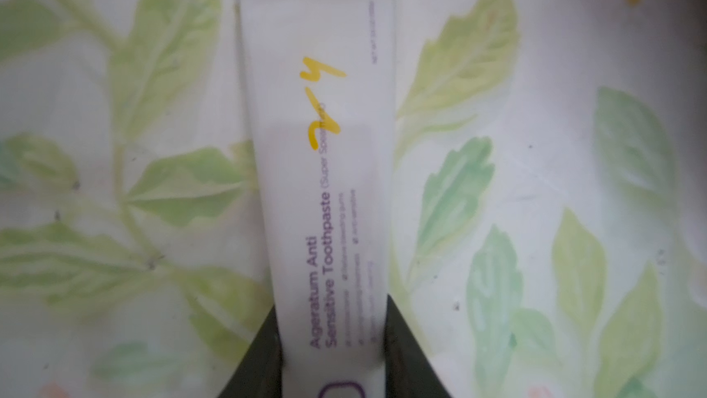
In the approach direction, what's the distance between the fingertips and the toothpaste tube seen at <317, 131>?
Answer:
1.7 cm
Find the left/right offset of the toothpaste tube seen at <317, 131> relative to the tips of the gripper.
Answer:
Left 0.7 cm
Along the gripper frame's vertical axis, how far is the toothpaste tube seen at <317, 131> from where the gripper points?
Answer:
Up 5.7 cm
